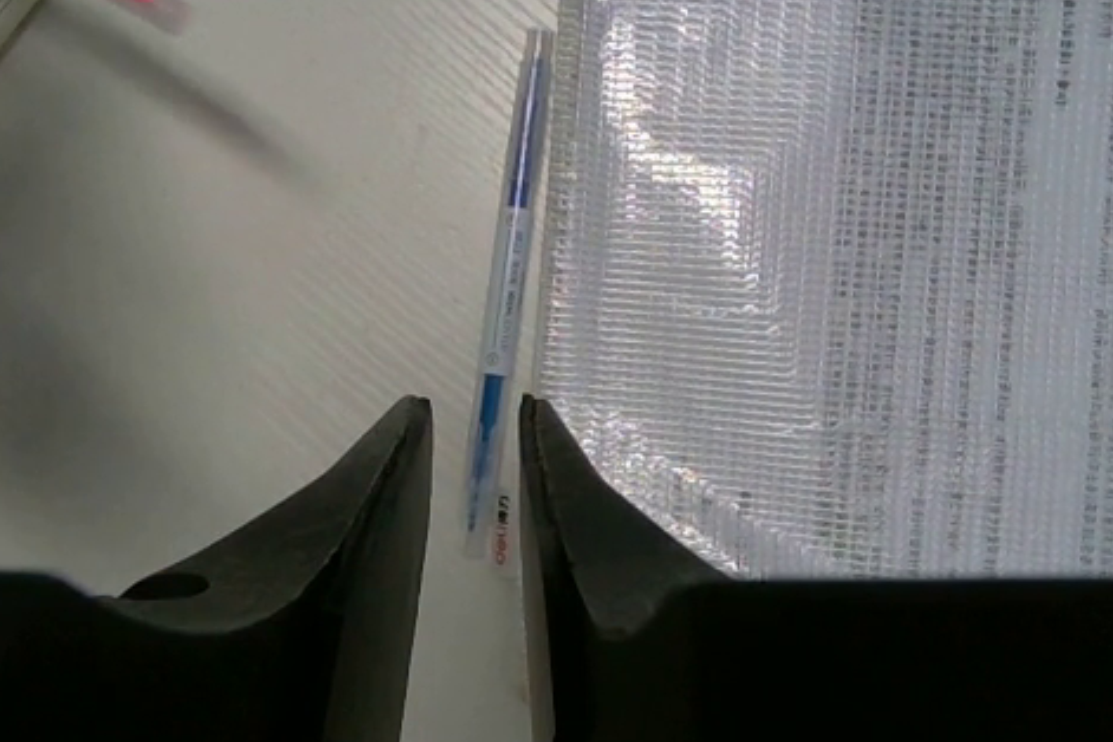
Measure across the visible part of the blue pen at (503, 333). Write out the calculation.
Physical size ≈ 15.3 cm
Edges: (486, 553), (527, 37)
Apparent size = √((527 − 486)² + (553 − 37)²) = 518 px
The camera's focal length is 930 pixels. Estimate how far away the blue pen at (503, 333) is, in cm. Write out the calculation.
Depth = focal length × physical size / apparent size = 930 × 15.3 / 518 = 27.5 cm
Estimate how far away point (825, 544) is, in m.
0.258
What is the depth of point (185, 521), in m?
0.286
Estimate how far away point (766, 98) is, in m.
0.263
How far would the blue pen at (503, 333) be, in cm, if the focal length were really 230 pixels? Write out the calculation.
Depth = focal length × physical size / apparent size = 230 × 15.3 / 518 = 6.8 cm
